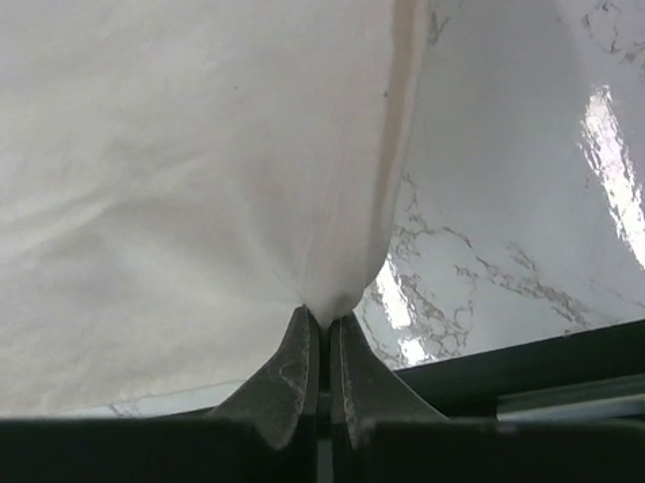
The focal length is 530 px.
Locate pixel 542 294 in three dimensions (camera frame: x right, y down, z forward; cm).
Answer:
(10.8, 2.6, 25.6)

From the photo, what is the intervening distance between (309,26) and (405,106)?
0.205ft

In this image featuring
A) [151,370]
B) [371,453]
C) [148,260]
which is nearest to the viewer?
[371,453]

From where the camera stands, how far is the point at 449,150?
0.254 m

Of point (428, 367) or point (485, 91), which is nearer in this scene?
point (485, 91)

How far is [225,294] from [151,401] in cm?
11.3

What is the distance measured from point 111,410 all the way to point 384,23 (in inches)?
12.91

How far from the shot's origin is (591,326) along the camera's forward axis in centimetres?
25.2

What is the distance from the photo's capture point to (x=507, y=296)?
263 mm

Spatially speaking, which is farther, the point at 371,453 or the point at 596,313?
the point at 596,313

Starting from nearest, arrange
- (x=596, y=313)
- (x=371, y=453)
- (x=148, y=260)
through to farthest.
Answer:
1. (x=371, y=453)
2. (x=596, y=313)
3. (x=148, y=260)

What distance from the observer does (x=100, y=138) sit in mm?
328

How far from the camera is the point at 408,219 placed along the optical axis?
0.888 ft

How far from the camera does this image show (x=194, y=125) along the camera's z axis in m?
0.301

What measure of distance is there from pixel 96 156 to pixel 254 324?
0.472 ft

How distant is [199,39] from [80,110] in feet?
0.318

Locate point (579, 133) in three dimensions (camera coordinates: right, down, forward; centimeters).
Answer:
(11.4, -4.8, 23.1)

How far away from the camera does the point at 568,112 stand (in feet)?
0.755

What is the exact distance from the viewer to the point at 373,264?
282 millimetres

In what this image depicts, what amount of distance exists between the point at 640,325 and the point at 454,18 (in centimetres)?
16.7

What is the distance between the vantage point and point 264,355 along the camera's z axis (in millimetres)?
328

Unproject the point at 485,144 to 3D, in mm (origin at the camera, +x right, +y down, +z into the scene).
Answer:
(77, -46, 247)

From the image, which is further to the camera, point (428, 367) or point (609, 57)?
point (428, 367)
